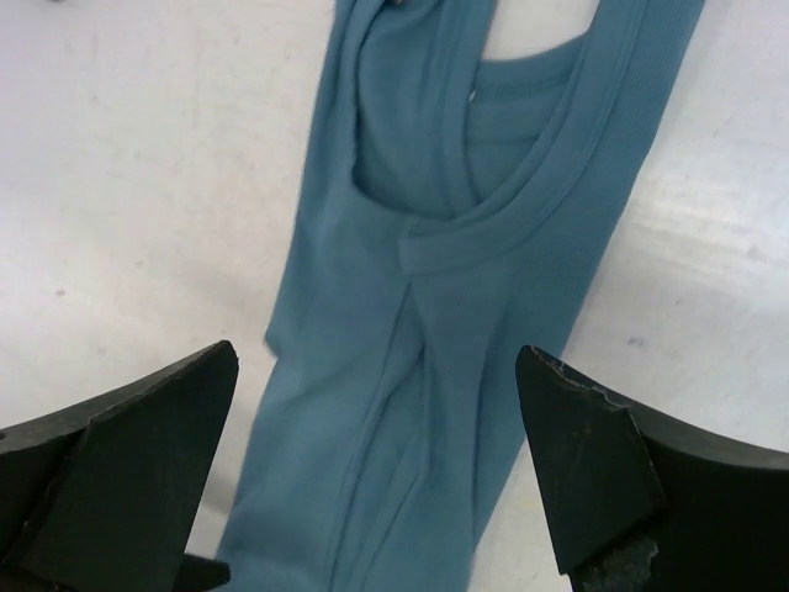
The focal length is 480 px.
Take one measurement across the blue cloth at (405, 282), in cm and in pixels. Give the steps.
Actual span: about 17.6 cm
Edge pixels: (288, 257), (574, 318)
Span in pixels = sqrt((574 - 288)^2 + (318 - 257)^2) = 292 px
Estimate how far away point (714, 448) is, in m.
0.073
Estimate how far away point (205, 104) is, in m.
0.330
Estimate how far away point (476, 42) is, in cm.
24.7
